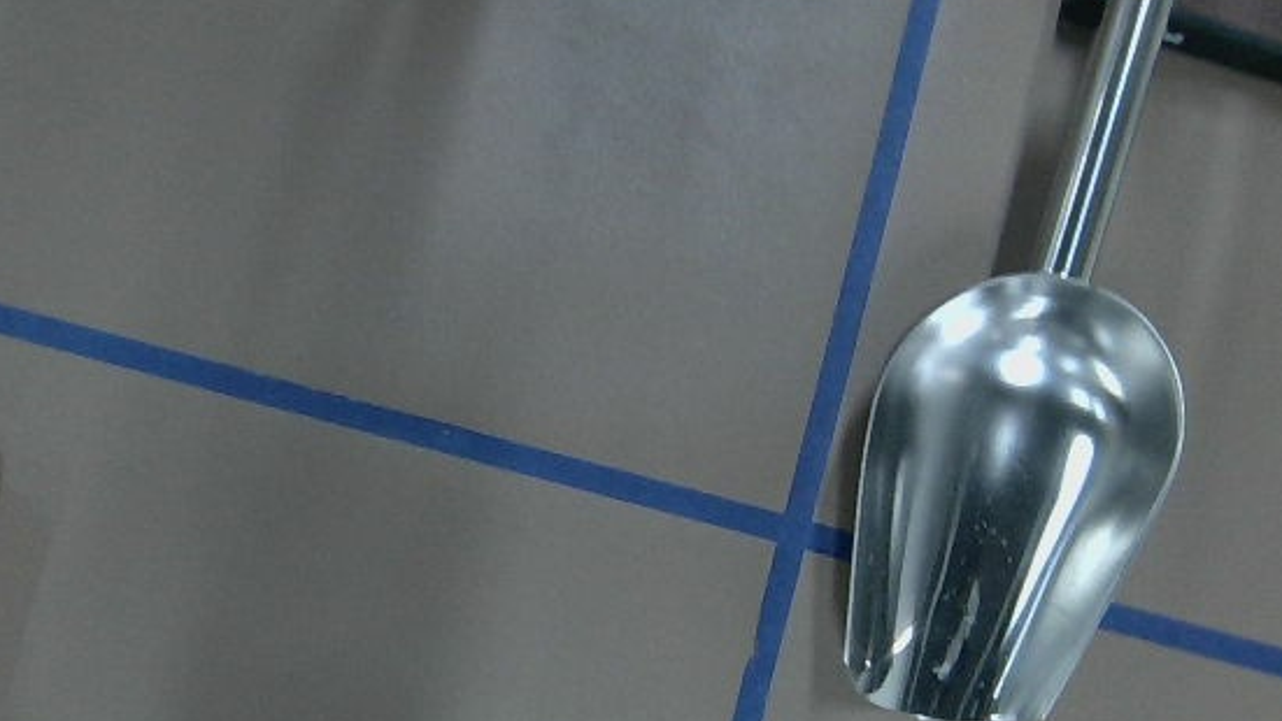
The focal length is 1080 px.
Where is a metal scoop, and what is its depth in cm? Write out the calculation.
Location: (1024, 431)
Endpoints: (946, 305), (1183, 424)
Span in the image = √((1183 − 946)² + (424 − 305)²) = 265 px
Physical span ≈ 7.9 cm
Depth = focal length × physical span / span in the image = 1080 × 7.9 / 265 = 32.2 cm
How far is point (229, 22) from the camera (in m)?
0.365
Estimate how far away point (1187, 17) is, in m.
0.371
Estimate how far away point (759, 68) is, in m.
0.373
